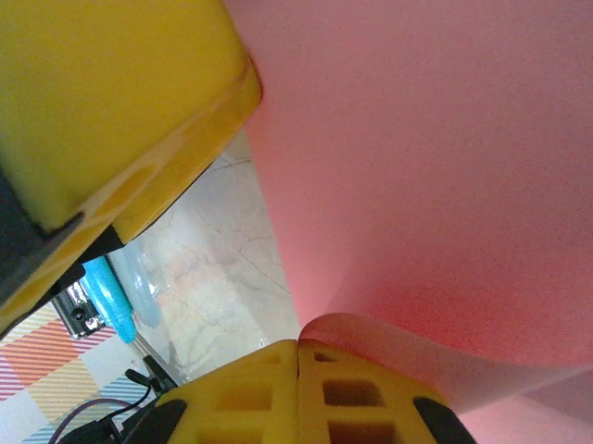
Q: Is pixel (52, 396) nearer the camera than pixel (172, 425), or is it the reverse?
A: Pixel (172, 425) is closer to the camera.
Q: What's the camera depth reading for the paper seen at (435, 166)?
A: 7 cm or so.
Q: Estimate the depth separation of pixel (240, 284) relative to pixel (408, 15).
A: by 10 cm
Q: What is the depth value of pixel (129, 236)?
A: About 11 cm from the camera.
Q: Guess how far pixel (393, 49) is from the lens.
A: 6 cm, roughly.
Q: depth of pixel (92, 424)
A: Depth: 40 cm.
